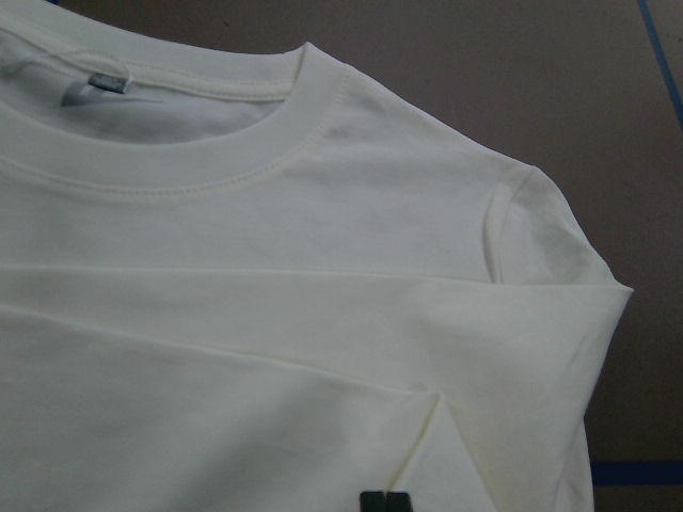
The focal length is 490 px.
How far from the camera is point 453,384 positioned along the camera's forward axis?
0.207 m

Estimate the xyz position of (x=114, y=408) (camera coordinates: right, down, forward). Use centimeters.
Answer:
(-7.5, 5.0, 16.1)

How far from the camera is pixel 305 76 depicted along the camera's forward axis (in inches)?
9.70

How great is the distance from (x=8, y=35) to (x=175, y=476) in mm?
187

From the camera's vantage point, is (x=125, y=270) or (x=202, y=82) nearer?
(x=125, y=270)

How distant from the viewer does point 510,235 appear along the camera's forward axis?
9.94 inches

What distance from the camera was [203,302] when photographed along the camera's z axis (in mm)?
186

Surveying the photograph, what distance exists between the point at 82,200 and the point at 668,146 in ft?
1.165

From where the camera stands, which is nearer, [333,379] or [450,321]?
[333,379]

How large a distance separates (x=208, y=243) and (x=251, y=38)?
0.118 m

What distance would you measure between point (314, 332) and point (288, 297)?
0.69 inches

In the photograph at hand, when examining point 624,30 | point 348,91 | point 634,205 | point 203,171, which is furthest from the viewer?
point 624,30

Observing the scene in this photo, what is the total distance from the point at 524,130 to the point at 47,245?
0.824 feet

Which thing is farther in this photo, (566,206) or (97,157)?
(566,206)

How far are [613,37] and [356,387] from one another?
0.340 meters

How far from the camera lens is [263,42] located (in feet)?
0.824

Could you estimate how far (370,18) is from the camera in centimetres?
28.6

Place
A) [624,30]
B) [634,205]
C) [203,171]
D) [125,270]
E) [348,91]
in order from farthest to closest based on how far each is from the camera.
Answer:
[624,30] > [634,205] > [348,91] > [203,171] > [125,270]

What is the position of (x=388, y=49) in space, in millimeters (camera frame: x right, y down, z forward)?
(26, -117, 280)

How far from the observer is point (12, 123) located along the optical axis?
7.42 inches

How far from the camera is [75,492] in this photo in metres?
0.147

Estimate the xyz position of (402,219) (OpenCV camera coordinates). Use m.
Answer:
(0.028, -0.017, 0.234)

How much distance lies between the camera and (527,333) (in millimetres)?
218
